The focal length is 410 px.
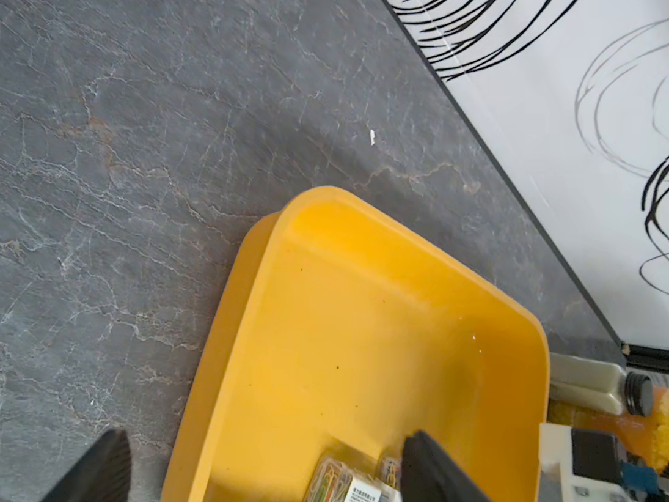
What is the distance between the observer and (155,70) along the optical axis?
25.5cm

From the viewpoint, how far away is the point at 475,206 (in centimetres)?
51.2

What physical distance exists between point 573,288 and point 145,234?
24.89 inches

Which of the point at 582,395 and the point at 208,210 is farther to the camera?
the point at 582,395

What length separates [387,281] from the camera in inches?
15.47

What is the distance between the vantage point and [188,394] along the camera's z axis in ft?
0.901

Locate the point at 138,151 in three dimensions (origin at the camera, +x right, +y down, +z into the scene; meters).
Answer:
(-0.130, -0.061, 0.248)

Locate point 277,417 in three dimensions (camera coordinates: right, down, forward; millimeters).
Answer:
(-46, 116, 318)

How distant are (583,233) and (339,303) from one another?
454 millimetres

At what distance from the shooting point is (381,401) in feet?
1.281

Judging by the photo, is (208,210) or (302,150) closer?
(208,210)

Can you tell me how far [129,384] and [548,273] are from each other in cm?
56.6

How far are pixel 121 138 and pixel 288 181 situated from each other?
13.4cm

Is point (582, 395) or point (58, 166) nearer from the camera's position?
point (58, 166)

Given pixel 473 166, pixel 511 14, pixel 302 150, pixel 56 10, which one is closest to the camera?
pixel 56 10

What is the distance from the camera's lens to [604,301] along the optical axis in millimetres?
757

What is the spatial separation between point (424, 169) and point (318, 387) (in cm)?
23.8

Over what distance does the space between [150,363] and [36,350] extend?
0.220 feet

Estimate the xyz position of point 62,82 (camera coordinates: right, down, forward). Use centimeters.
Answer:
(-16.4, -9.5, 21.7)

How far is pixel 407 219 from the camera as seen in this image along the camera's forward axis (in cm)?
43.0

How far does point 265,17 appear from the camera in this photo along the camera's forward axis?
31.5 centimetres

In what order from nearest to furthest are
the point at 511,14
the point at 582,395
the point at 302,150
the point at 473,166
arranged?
the point at 302,150 < the point at 511,14 < the point at 473,166 < the point at 582,395

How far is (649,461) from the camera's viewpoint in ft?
1.714
